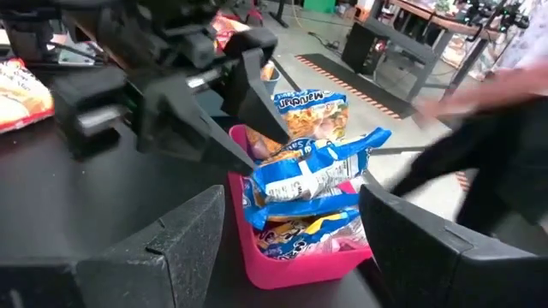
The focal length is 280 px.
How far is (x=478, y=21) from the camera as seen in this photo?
272.9 centimetres

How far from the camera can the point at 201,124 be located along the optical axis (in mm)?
176

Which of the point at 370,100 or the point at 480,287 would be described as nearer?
the point at 480,287

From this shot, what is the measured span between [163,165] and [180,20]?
0.217m

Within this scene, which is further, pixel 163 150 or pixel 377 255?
pixel 163 150

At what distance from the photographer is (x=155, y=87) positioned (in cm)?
15.7

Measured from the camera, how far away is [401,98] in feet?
10.110

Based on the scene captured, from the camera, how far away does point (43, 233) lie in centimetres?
25.7

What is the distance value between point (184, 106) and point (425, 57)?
3.353m

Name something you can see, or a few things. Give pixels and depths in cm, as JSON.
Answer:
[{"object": "bin", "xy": [291, 256], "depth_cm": 22.9}]

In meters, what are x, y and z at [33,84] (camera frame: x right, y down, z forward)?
(-0.315, -0.089, 0.364)

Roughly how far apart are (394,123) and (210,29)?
2.641 meters

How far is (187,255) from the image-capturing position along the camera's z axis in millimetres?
70

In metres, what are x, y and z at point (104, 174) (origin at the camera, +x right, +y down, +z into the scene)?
(-0.198, 0.026, 0.326)

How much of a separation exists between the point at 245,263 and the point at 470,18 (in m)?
3.446

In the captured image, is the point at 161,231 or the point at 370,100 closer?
the point at 161,231

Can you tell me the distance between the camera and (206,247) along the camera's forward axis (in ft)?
0.276

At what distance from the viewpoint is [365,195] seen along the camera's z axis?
0.337ft
